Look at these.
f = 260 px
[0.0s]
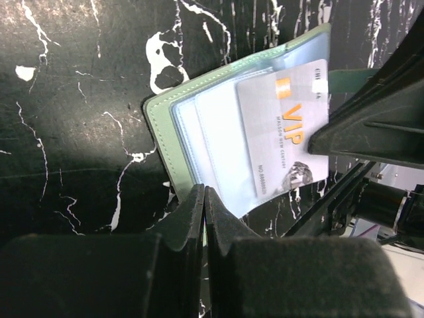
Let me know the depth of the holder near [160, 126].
5.2 in.
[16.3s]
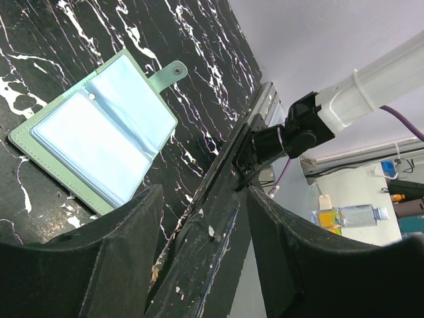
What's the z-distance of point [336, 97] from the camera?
14.8 in.
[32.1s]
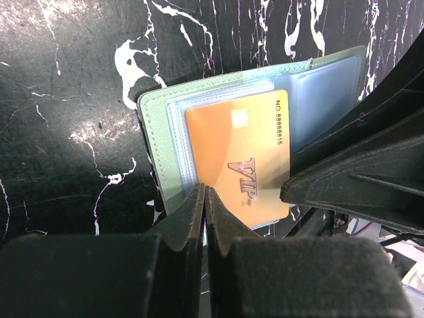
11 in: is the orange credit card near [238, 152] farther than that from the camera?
No.
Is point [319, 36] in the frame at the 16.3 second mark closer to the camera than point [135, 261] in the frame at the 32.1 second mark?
No.
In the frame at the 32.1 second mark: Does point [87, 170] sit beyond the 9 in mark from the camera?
No.
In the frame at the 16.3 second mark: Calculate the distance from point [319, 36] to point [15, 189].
26.5 in.
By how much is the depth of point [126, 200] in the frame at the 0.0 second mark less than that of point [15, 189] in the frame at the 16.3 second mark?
1.7 in.
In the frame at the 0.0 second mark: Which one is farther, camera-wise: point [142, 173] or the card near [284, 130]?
The card near [284, 130].
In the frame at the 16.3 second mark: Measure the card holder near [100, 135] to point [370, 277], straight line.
8.9 in.
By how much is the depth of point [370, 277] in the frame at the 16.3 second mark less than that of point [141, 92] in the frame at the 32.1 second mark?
3.0 in.
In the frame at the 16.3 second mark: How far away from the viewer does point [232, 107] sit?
19.2 in.
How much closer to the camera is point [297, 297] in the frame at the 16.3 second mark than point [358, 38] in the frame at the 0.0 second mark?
8.3 in.
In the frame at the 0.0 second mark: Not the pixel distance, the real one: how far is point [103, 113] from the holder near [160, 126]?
1.1 in.
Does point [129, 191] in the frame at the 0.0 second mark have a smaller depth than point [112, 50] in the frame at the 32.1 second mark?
No.
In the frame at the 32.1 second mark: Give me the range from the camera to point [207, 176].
5.8 in.
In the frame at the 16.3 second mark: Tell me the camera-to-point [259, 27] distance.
25.2 in.
